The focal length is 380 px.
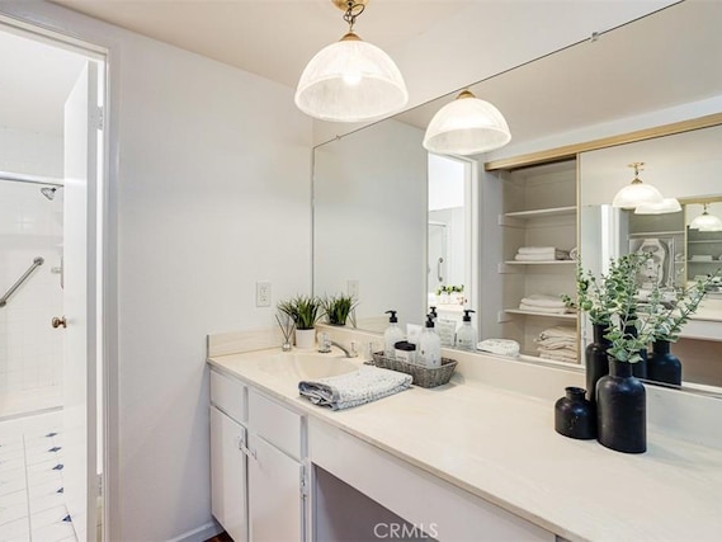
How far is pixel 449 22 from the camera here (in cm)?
145

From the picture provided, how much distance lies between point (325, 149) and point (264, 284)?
31.6 inches

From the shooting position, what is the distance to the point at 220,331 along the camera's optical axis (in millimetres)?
1729

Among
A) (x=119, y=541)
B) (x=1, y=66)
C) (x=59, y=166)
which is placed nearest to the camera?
(x=119, y=541)

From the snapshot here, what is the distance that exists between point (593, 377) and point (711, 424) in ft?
0.84

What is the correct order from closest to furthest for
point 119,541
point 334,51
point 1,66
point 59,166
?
point 334,51 → point 119,541 → point 1,66 → point 59,166

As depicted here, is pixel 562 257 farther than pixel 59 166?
No

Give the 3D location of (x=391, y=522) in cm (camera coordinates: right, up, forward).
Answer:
(11, -95, 144)

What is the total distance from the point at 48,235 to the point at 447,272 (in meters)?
3.36

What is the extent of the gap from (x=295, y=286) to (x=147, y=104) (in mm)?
1040

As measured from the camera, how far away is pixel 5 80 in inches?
76.6

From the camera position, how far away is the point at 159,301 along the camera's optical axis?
5.10 feet

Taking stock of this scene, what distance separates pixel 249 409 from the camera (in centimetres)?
140

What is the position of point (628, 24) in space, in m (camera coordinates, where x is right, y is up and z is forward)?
(0.74, 0.68, 1.08)

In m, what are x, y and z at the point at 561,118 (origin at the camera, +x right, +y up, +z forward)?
(0.64, 0.48, 1.23)

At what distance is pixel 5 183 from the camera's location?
2.84 metres

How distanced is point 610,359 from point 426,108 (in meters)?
1.14

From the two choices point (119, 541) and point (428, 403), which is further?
point (119, 541)

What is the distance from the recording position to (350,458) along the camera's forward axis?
1.01 meters

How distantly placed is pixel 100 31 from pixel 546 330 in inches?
76.3

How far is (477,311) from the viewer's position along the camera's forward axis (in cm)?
143

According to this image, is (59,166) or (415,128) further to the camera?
(59,166)

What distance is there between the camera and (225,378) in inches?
61.8
